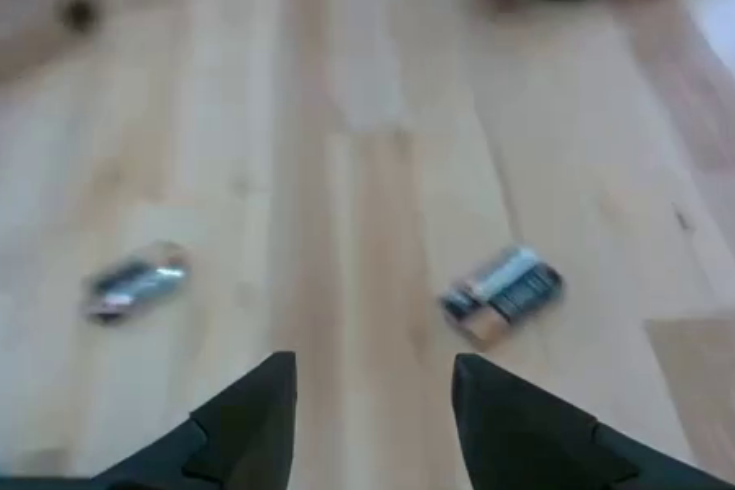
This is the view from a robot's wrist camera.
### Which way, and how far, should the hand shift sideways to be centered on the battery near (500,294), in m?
My estimate is 0.06 meters to the right.

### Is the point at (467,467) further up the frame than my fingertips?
No.

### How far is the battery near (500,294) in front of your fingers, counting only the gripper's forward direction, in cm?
About 12 centimeters along the axis.

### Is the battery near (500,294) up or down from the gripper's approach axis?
It's down in the gripper's frame.

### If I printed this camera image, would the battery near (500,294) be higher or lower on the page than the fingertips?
In the camera image, the battery near (500,294) appears higher than the fingertips.

